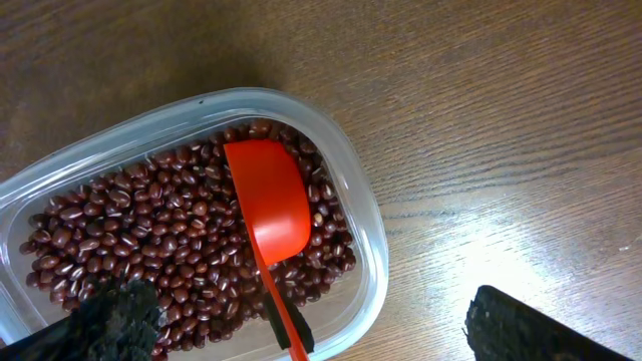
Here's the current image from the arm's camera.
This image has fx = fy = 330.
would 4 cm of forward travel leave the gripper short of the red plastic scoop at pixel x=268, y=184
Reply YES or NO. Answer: YES
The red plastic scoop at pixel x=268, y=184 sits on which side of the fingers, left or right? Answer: Compared with the jaws, the red plastic scoop at pixel x=268, y=184 is off to the left.
